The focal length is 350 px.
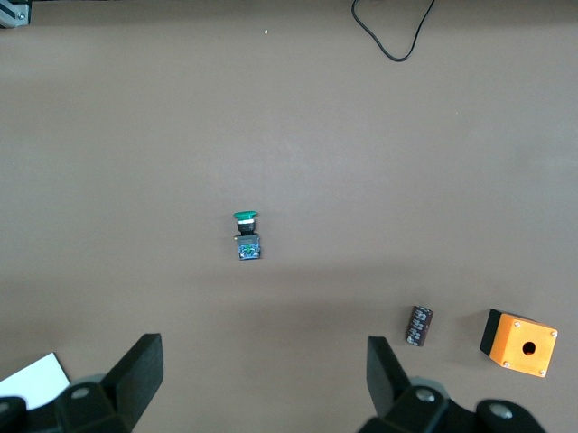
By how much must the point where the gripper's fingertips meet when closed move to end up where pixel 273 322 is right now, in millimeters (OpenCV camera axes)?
(-20, 121, 440)

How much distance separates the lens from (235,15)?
588 millimetres

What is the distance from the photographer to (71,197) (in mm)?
600

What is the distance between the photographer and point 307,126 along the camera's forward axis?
0.593 metres

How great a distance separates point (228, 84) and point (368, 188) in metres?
0.297

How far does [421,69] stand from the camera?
588 mm

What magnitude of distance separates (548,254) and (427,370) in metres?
0.288

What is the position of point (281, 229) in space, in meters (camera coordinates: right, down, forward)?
(-0.017, 0.020, 0.599)

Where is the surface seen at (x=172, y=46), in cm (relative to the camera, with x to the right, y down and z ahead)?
(-20.2, -29.2, 59.1)

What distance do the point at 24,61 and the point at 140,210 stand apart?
32.2 centimetres

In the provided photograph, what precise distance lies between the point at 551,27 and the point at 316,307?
0.617 meters

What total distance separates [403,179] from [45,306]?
0.659 m

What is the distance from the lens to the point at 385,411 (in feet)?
0.388

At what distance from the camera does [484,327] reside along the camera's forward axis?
60.0 cm

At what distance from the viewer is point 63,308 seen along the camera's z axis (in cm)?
60.6

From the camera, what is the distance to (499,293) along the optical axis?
598 mm

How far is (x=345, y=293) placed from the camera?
1.970ft

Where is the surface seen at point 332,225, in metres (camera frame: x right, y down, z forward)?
(0.071, 0.012, 0.597)

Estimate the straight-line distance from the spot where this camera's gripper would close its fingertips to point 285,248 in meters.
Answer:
0.436

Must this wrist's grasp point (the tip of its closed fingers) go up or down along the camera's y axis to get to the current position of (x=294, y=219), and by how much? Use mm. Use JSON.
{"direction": "up", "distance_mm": 57}

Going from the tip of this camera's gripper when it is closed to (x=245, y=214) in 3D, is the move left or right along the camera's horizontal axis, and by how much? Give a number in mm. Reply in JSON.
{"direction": "left", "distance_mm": 64}

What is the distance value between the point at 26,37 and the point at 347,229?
0.638 meters
